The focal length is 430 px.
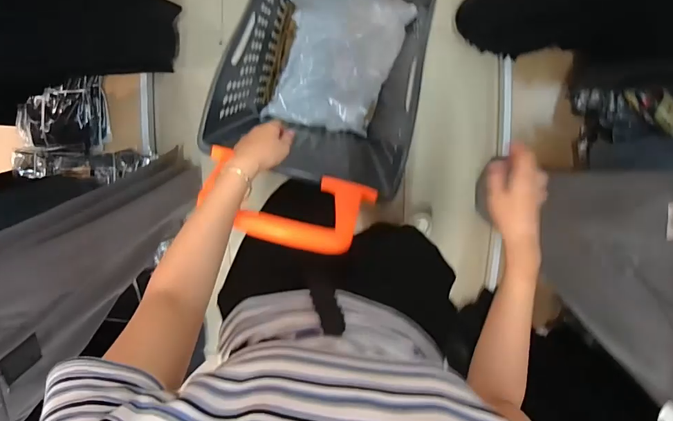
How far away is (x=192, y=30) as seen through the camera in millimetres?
1302

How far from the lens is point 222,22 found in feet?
4.339

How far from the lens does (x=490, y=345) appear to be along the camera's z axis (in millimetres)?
460

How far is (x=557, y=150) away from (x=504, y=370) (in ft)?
3.731

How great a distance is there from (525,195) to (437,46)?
3.415ft

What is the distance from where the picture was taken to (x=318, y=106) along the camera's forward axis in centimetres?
114.7

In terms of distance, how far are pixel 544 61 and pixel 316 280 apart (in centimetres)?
112.5

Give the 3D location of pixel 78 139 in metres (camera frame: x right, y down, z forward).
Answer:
(-0.914, -0.230, 1.302)

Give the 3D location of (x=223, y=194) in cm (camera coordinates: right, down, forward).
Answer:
(-13.3, -1.8, 49.1)

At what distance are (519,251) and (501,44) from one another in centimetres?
101.3

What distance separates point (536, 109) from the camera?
4.315 ft

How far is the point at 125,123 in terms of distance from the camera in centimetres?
135.0

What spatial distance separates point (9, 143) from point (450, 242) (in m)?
1.724

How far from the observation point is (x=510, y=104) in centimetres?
134.4

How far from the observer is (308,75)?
113.5 cm

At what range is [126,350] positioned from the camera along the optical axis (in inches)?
11.65

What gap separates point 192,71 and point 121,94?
272mm

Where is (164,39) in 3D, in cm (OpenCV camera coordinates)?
(-51.6, -50.5, 112.9)
